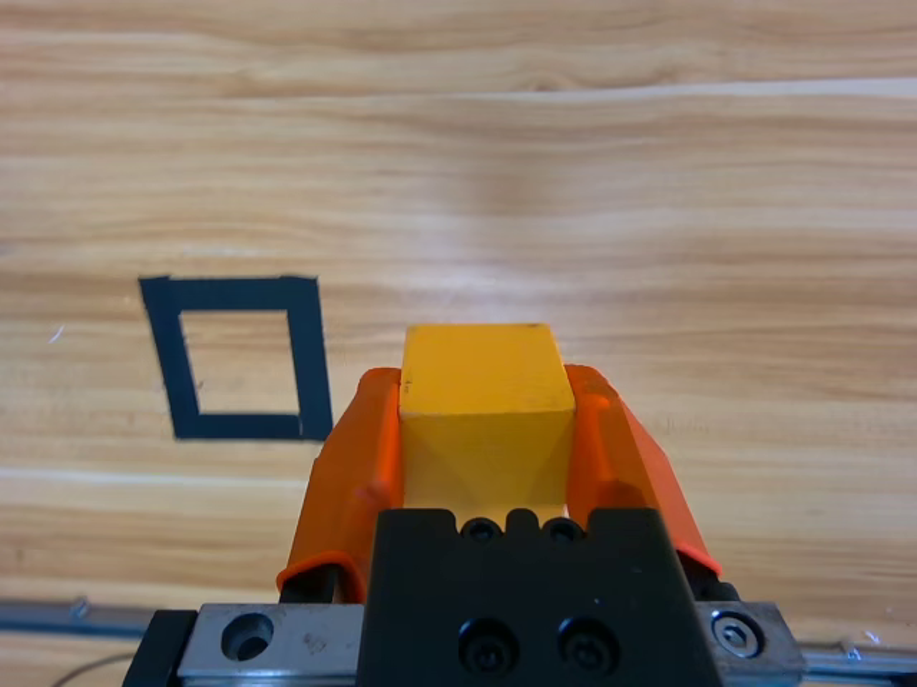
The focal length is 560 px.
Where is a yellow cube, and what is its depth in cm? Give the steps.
Position in the image: (489, 407)
Edges: (401, 425), (572, 425)
Apparent size = 572 - 401 = 171 px
Actual size: about 3.8 cm
Distance from the camera = focal length * actual size / apparent size = 560 * 3.8 / 171 = 12.4 cm
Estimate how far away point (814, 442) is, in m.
0.31
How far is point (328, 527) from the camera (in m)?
0.09
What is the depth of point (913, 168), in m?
0.25
